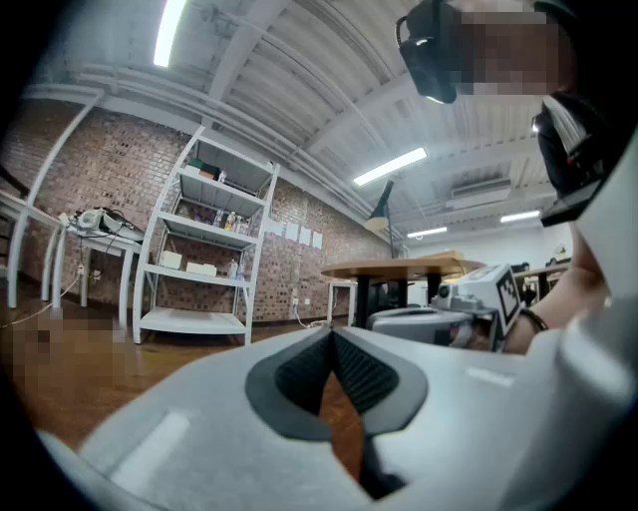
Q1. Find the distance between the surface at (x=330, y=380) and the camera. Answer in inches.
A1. The camera is 31.8 in from the surface at (x=330, y=380).

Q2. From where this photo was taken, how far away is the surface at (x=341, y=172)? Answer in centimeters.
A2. 277.1 cm or so.

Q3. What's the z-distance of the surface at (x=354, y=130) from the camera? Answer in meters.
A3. About 1.866 m.

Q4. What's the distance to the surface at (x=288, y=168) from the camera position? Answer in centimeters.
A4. 237.8 cm from the camera.

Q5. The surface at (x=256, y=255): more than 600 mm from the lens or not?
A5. yep

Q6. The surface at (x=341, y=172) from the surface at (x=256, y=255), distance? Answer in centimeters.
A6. The distance is about 240.9 cm.

